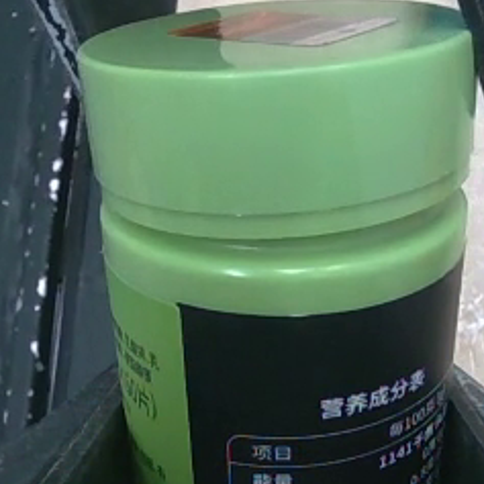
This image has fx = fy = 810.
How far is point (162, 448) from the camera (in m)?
0.107
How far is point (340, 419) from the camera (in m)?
0.099
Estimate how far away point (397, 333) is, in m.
0.097
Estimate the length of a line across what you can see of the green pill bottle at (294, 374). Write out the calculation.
Actual span: about 4.5 cm
Edges: (123, 396), (451, 355)
Span in the image = sqrt((451 - 123)^2 + (396 - 355)^2) = 331 px
